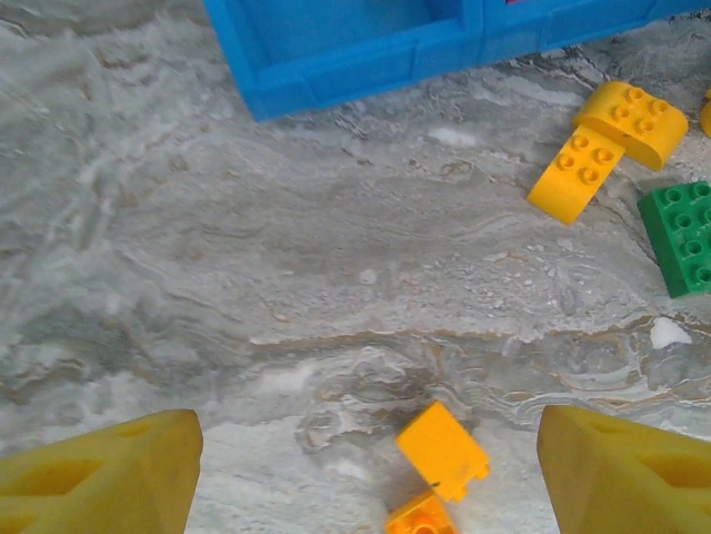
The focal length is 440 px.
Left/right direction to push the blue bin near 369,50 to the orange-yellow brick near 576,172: right.
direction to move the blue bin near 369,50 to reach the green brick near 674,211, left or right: right
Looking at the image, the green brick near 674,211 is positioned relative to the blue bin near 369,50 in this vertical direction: down.
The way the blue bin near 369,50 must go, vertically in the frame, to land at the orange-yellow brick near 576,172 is down.
